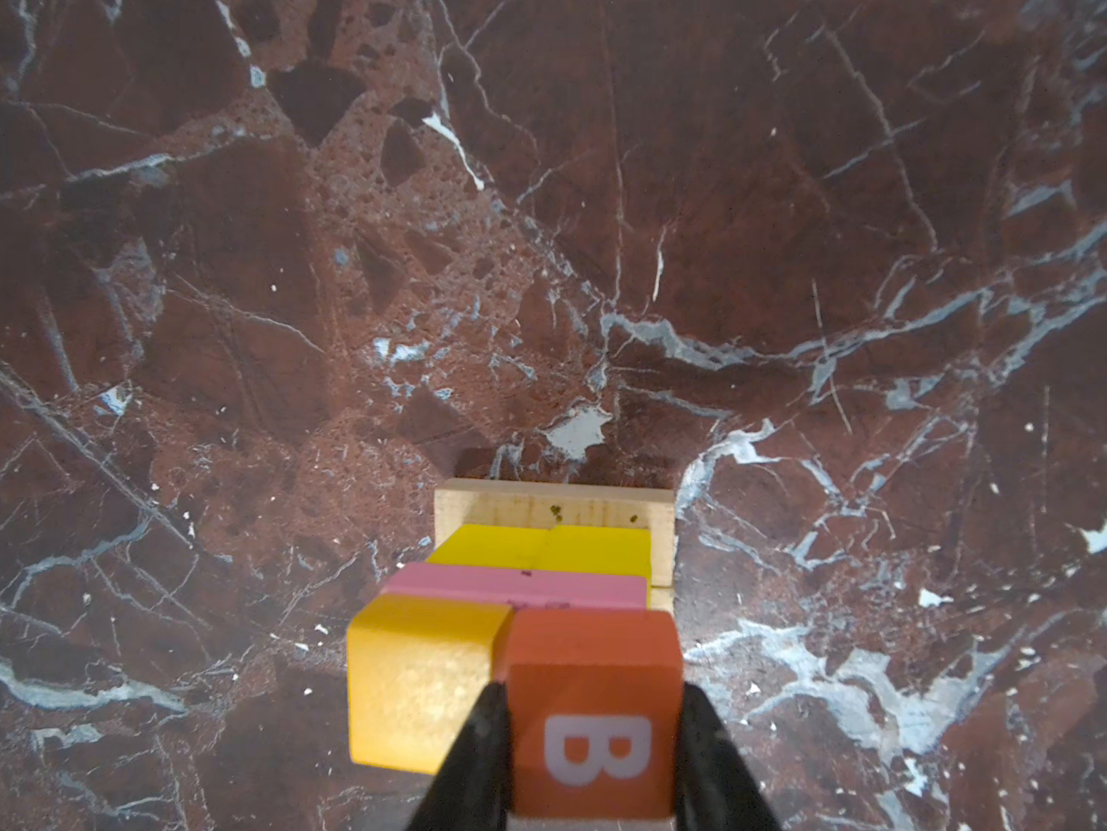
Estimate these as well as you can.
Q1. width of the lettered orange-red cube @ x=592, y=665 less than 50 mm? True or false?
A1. True.

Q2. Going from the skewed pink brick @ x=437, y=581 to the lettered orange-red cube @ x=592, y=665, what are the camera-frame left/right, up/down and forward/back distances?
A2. Right: 35 mm, down: 4 mm, back: 32 mm.

